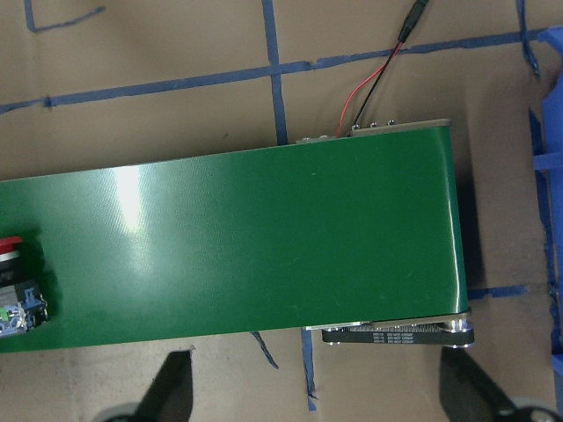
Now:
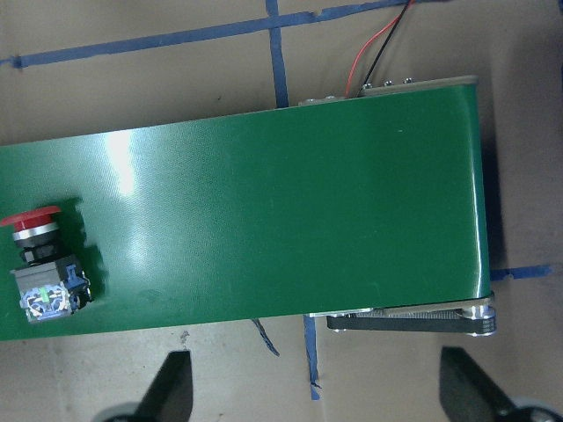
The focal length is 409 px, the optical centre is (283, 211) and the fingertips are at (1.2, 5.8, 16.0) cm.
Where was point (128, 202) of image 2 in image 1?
[130, 229]
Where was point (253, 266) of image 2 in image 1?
[252, 284]
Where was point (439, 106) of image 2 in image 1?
[418, 145]
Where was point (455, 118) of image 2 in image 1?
[432, 155]
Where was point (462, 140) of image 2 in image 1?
[439, 174]
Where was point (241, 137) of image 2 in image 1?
[242, 171]
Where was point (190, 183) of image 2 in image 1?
[191, 212]
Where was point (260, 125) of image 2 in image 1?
[260, 160]
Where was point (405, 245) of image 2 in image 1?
[392, 265]
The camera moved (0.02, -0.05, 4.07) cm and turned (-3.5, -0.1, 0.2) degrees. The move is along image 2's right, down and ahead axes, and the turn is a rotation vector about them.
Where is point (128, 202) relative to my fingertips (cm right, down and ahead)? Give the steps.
Same point in image 1: (130, 229)
Lens distortion: small
Without the rotation = (130, 229) rotated by (3.5, 0.1, -0.2) degrees = (131, 205)
Disparity in x = 131 − 128 = 3 px, too small to triangulate
Depth by eye ≈ 30.4 cm
Right of the camera = (x − centre x) × depth ÷ focal length = (128 − 283) × 30.4 ÷ 409 = -11.5 cm
Down from the camera = (y − centre y) × depth ÷ focal length = (202 − 211) × 30.4 ÷ 409 = -0.7 cm
Offset = (right, down, depth) − fingertips = (-11.5, -0.7, 30.4) − (1.2, 5.8, 16.0) = (-12.7, -6.5, 14.4) cm
Between the fingers? no
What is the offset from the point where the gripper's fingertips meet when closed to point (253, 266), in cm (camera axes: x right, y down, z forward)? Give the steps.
Same point in image 1: (252, 284)
Lens distortion: small
Without the rotation = (252, 284) rotated by (3.5, 0.1, -0.2) degrees = (253, 259)
Disparity in y = 259 − 266 = -7 px, too small to triangulate
Depth by eye ≈ 30.2 cm
Right of the camera = (x − centre x) × depth ÷ focal length = (253 − 283) × 30.2 ÷ 409 = -2.2 cm
Down from the camera = (y − centre y) × depth ÷ focal length = (266 − 211) × 30.2 ÷ 409 = 4.1 cm
Offset = (right, down, depth) − fingertips = (-2.2, 4.1, 30.2) − (1.2, 5.8, 16.0) = (-3.4, -1.7, 14.2) cm
Between the fingers? no
